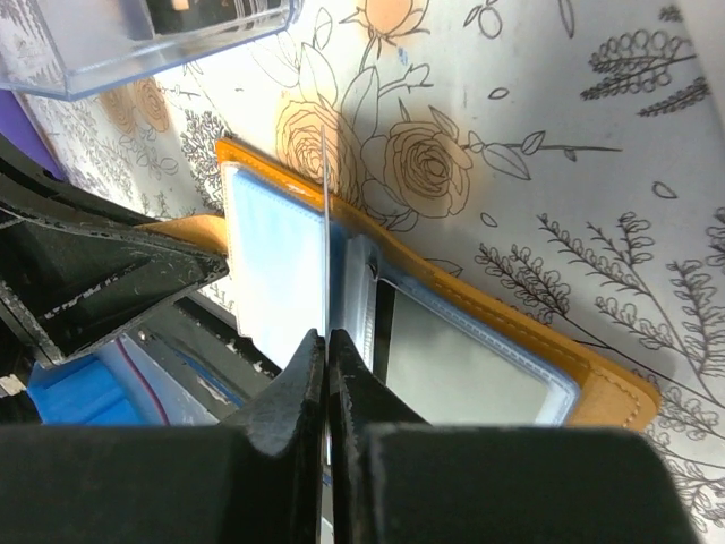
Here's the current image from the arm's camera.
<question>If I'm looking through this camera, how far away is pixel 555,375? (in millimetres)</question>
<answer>121</answer>
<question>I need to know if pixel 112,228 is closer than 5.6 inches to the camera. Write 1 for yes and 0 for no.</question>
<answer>0</answer>
